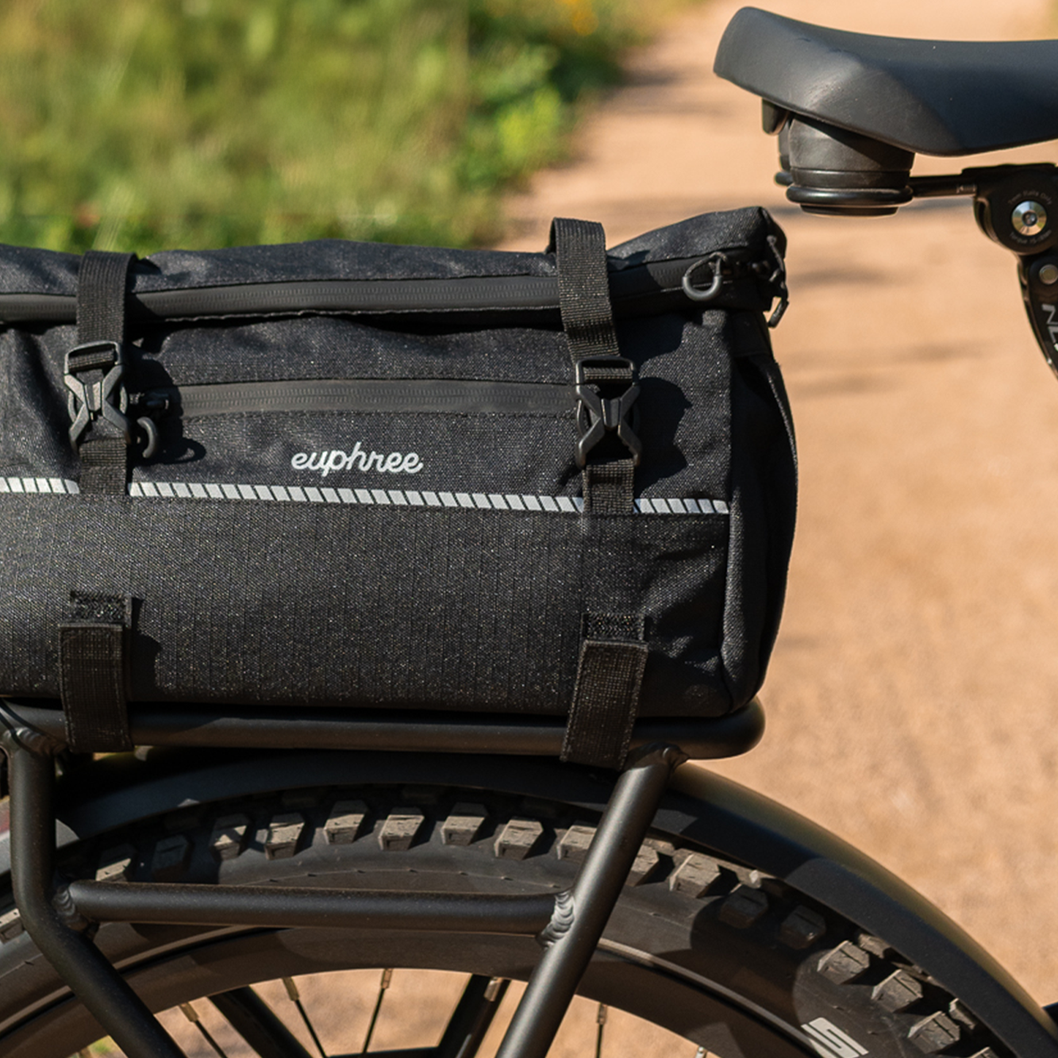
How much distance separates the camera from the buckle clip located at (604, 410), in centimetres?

73.0 centimetres.

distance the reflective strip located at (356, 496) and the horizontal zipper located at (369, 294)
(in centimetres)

9.2 centimetres.

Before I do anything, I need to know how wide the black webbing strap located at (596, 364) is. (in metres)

0.022 metres.

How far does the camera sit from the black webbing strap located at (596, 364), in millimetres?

737 millimetres.

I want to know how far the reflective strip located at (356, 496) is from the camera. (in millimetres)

741 millimetres.

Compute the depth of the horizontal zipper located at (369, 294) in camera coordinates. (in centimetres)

77.0 centimetres.

